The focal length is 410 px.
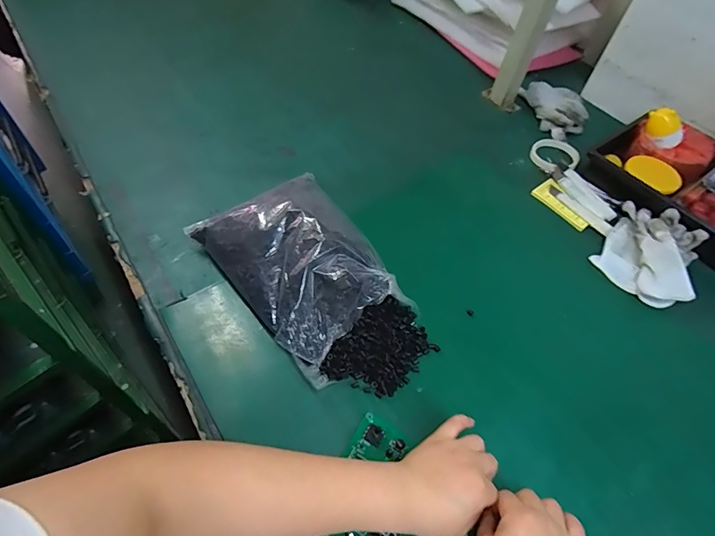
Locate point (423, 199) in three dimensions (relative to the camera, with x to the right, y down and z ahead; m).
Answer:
(0.114, -0.119, 0.700)

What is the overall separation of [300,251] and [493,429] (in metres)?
0.318

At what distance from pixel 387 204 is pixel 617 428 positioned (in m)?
0.461

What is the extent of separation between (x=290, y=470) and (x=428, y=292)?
15.38 inches

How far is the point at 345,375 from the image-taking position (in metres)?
0.500

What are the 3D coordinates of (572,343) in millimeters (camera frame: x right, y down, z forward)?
(330, 117, 623)

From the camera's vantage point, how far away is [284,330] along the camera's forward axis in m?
0.485

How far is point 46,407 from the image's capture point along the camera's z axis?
61.1cm

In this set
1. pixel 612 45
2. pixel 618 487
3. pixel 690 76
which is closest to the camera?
pixel 618 487

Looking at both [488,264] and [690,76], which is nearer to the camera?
[488,264]

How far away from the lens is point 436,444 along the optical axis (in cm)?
39.9

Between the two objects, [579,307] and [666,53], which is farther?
[666,53]

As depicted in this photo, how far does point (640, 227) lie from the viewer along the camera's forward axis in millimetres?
674

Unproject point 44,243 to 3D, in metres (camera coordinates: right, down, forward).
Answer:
(-0.819, -0.065, 1.061)

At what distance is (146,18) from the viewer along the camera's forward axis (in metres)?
1.214

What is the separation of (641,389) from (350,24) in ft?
3.468

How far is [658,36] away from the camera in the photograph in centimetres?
81.8

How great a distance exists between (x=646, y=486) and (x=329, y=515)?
388 mm

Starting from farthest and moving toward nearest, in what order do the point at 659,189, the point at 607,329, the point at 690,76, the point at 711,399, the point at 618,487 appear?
the point at 690,76 → the point at 659,189 → the point at 607,329 → the point at 711,399 → the point at 618,487

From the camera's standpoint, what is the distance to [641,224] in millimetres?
677

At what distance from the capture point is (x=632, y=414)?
551 mm

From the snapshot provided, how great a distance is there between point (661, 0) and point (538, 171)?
1.370 feet

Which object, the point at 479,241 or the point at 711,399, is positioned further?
the point at 479,241
